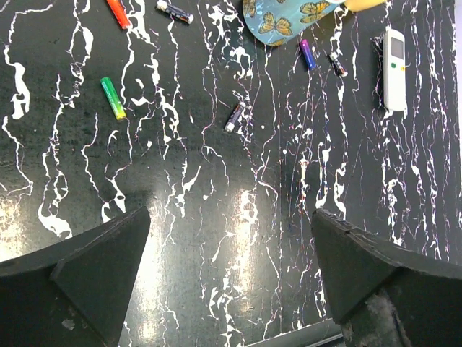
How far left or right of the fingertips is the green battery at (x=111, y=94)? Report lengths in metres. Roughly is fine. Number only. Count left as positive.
0.12
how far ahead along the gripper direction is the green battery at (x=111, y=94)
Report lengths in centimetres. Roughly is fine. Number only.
17
